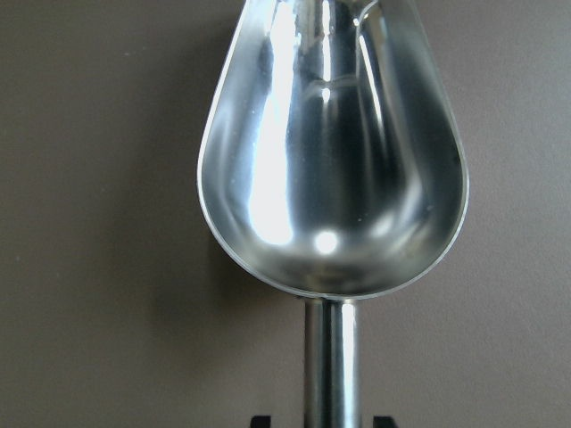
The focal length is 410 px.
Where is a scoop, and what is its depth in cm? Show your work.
Pixel: (334, 174)
Opposite edges: (204, 214), (464, 214)
Span in the image = 464 − 204 = 260 px
Actual span ≈ 9.8 cm
Depth = focal length × actual span ÷ span in the image = 410 × 9.8 ÷ 260 = 15.5 cm
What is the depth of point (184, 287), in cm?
18.2
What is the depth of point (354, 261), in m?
0.146
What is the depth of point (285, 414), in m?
0.175
